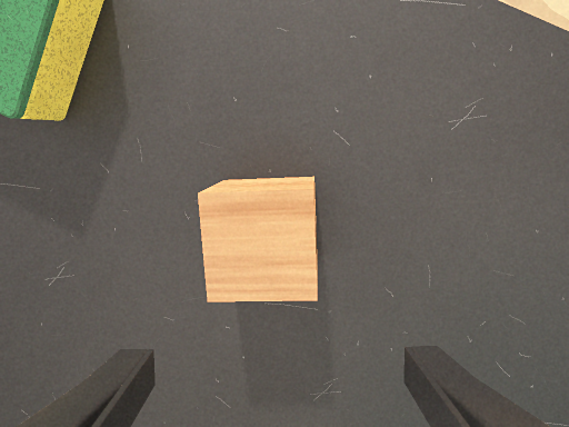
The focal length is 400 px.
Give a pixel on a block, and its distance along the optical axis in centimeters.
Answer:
(260, 239), 16.4 centimeters

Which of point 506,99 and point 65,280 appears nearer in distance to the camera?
point 506,99

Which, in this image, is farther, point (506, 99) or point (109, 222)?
point (109, 222)

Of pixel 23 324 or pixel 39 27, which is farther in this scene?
pixel 23 324

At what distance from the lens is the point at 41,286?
0.750 feet

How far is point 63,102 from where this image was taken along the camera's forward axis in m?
0.20

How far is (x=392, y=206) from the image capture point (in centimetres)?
20.3

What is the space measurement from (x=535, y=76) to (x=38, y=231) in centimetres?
26.6

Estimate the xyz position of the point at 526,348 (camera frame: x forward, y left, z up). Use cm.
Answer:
(21.2, -12.8, -7.2)

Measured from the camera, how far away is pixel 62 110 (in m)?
0.20

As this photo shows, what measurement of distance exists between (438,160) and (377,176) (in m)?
0.03

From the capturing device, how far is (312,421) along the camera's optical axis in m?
0.23

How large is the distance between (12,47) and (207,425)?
21.8cm

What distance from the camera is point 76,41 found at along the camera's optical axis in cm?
18.8

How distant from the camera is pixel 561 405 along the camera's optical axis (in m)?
0.22

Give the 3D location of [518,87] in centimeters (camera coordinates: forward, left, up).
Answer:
(18.8, -11.0, 5.9)

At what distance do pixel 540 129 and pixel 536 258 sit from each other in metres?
0.06

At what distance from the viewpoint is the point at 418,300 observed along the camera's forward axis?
0.696 ft
